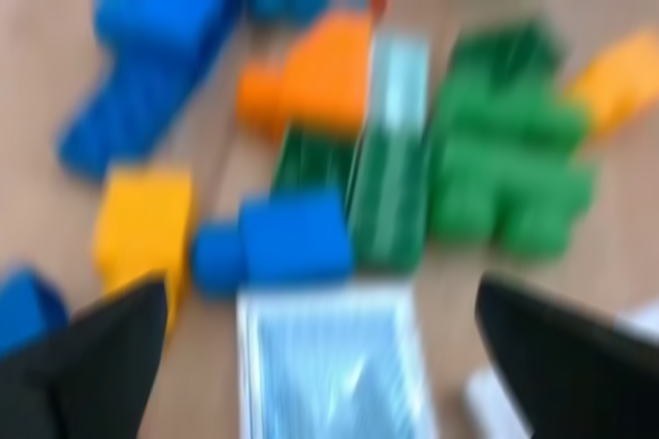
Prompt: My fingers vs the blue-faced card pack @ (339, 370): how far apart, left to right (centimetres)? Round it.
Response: Right 1 cm.

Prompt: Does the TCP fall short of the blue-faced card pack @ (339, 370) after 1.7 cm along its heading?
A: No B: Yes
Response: B

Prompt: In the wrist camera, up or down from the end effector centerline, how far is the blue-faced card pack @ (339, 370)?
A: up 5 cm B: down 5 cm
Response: B

